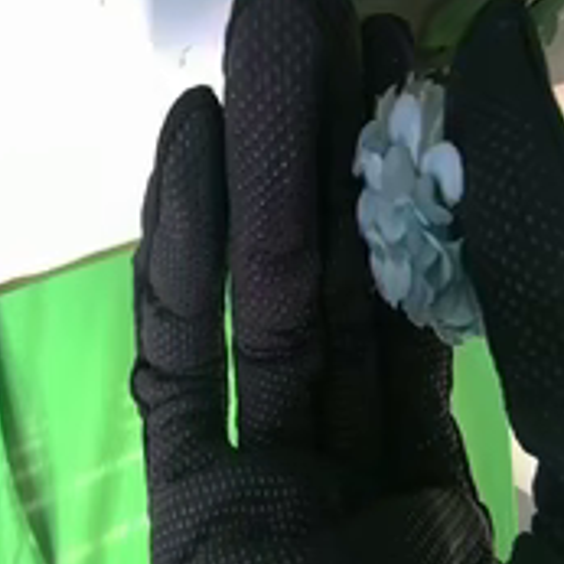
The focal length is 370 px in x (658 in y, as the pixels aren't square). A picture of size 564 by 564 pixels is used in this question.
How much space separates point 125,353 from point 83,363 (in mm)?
118

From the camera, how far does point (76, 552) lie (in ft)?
3.811

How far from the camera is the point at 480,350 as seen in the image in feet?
4.559

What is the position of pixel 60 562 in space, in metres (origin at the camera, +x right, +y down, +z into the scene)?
(-0.642, 0.458, 1.149)

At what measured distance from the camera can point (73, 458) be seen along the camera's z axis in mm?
1166

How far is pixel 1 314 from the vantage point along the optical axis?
44.91 inches

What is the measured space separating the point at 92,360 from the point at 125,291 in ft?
0.481

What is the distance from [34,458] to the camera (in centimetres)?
114.6

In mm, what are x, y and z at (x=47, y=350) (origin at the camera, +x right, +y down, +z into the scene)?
(-694, 113, 1158)

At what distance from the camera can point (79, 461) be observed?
1.170 metres

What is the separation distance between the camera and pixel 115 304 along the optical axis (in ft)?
3.934

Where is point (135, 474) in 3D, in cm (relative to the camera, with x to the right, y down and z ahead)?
(-45.5, 33.7, 121.0)

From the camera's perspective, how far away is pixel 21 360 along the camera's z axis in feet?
3.768

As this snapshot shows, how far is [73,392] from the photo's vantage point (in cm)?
116.9
